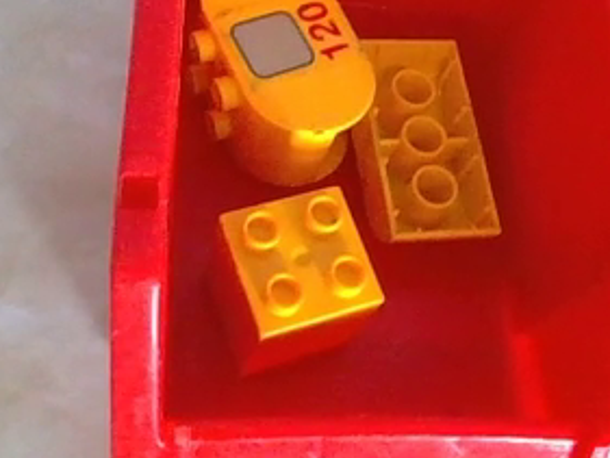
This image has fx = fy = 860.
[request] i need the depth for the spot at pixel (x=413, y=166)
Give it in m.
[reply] 0.241 meters
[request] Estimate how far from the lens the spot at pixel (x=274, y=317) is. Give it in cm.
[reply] 19.5 centimeters
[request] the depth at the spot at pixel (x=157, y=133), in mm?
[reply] 167 millimeters
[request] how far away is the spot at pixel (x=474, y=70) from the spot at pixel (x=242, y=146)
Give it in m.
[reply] 0.086 meters
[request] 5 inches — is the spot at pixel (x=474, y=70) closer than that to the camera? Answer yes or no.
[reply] no
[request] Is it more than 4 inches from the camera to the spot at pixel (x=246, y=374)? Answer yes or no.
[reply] yes
